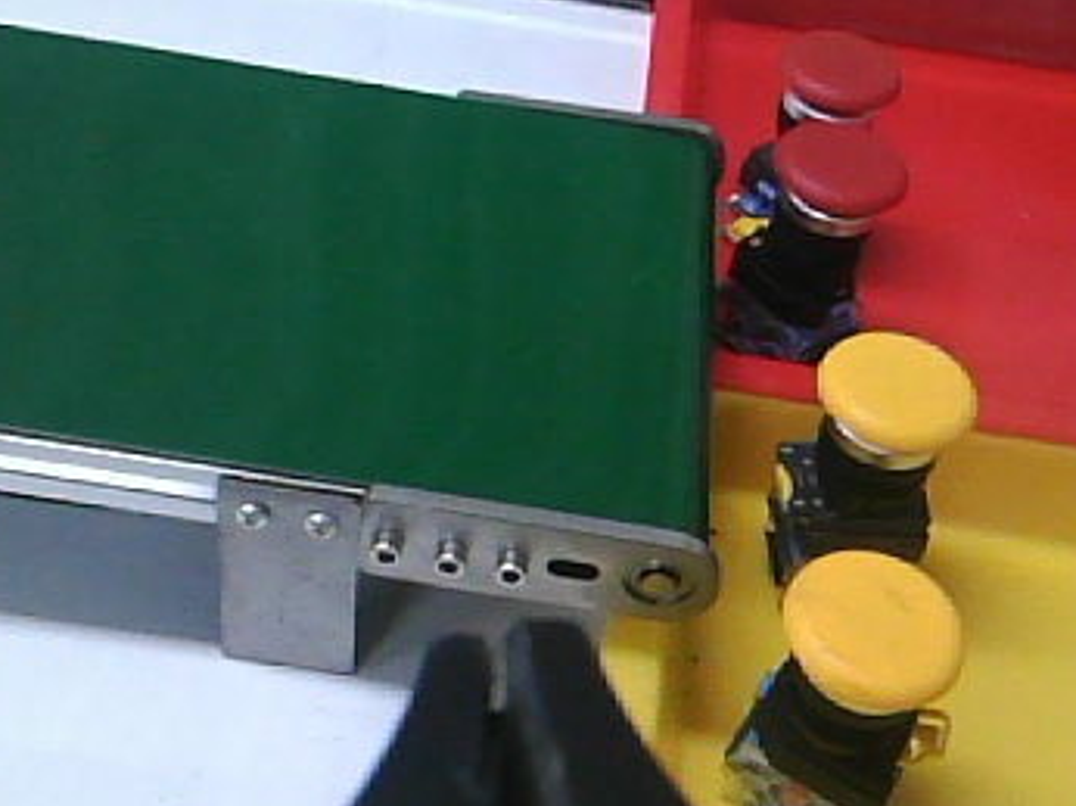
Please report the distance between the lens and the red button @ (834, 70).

462 millimetres, roughly.

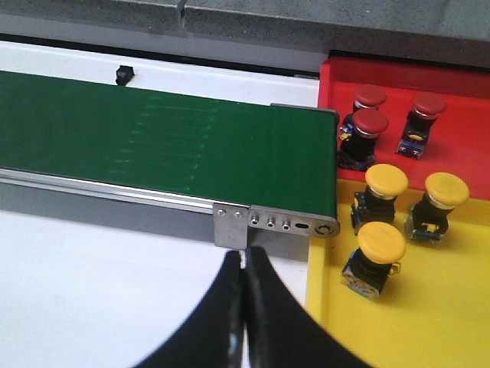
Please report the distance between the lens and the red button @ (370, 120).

405 millimetres, roughly.

